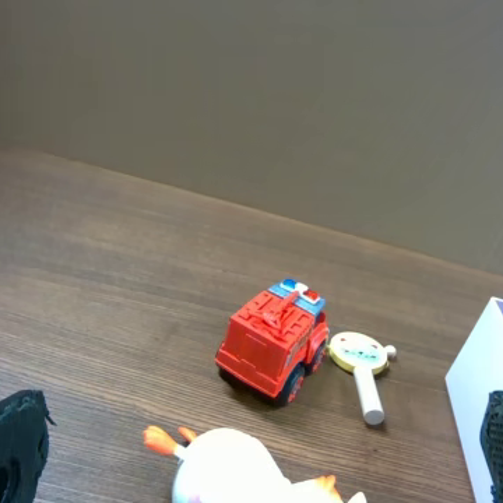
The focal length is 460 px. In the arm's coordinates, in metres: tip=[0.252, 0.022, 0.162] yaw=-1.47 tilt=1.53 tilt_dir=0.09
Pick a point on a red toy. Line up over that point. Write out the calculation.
Red toy: at (271, 350)
Going straight down, the gripper lands: below the image
Gap right in the image ≈ 0.032 m
Gap up in the image ≈ 0.163 m
Image right, in the arm's axes = (cos(yaw), sin(yaw)) = (cos(-1.47), sin(-1.47)) = (0.101, -0.995)
Image up, in the arm's axes = (-sin(yaw), cos(yaw)) = (0.995, 0.101)
Move = gap right * image right + gap up * image up = 0.032 * (0.101, -0.995) + 0.163 * (0.995, 0.101) = (0.165, -0.015) m
Goal = tip + move = (0.252, 0.022) + (0.165, -0.015) = (0.417, 0.007) m
Length of the move = sqrt(0.165^2 + (-0.015)^2) = 0.166 m
Lined up before moving (within 0.02 m)? 0.166 >= 0.02, so no
